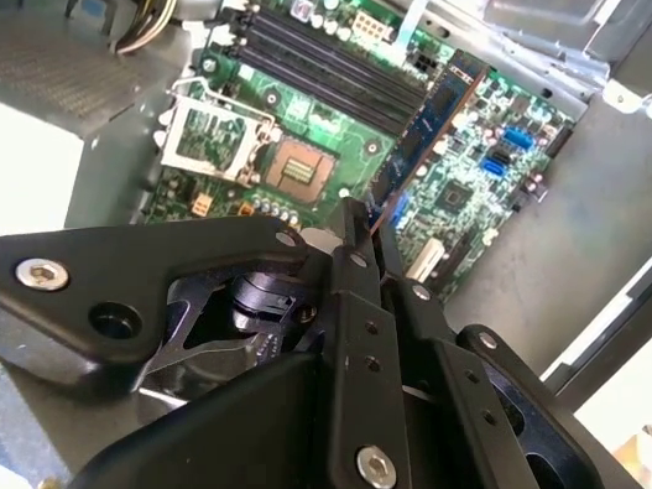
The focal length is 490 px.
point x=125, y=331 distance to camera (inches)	2.9
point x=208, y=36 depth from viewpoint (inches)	11.9
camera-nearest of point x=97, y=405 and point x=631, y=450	point x=97, y=405
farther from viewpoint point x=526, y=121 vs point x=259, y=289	point x=526, y=121
